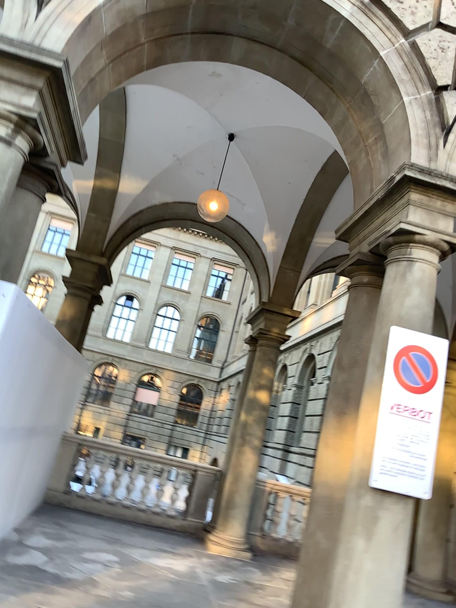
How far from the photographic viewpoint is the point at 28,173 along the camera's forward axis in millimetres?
3760

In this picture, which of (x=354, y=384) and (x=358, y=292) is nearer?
(x=354, y=384)

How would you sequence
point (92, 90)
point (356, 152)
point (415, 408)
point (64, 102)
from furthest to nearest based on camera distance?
1. point (356, 152)
2. point (92, 90)
3. point (64, 102)
4. point (415, 408)

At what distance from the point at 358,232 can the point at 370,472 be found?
1876mm

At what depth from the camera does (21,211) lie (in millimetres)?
3791

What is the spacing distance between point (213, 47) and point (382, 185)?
206 centimetres

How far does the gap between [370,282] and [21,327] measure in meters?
2.75

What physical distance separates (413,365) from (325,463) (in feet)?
3.59

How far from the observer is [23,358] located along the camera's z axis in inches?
165

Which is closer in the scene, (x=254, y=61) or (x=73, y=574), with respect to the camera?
(x=73, y=574)

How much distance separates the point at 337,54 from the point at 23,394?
3966 millimetres

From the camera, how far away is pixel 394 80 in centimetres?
380

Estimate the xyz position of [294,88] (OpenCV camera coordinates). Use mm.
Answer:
(651, -2029, 4887)

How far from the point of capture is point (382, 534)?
3.00 m

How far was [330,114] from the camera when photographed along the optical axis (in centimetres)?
478

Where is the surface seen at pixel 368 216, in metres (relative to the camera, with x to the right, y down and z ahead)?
(1.14, -0.66, 4.09)

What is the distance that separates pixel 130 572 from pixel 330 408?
2.54 m

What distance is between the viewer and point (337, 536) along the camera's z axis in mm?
3129

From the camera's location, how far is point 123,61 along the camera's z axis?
14.2ft

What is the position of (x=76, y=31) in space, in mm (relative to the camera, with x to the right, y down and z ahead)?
(-1034, -1824, 3455)

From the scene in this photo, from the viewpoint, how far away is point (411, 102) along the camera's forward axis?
376 cm

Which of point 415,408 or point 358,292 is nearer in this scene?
point 415,408

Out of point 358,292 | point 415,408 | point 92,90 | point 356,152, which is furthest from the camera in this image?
point 356,152
